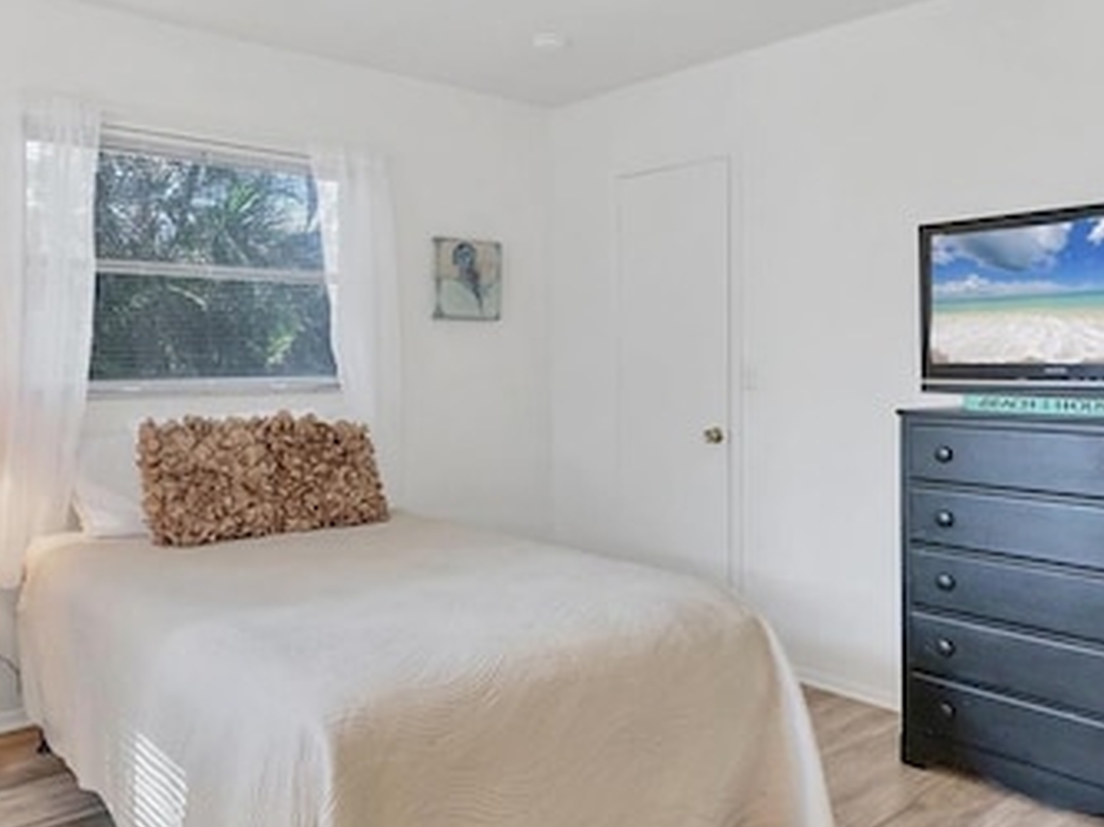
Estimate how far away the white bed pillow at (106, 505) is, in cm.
324.0
